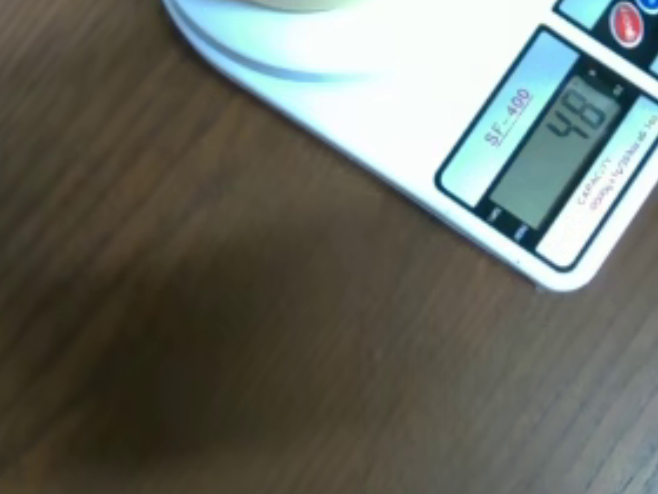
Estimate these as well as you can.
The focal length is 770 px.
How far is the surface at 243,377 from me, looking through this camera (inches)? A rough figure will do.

11 in

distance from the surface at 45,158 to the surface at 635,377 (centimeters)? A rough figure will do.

24 cm

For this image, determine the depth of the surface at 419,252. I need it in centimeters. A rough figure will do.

27 cm

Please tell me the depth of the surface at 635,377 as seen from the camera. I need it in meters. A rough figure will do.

0.25 m

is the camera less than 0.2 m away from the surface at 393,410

No

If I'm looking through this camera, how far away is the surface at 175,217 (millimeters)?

292 mm

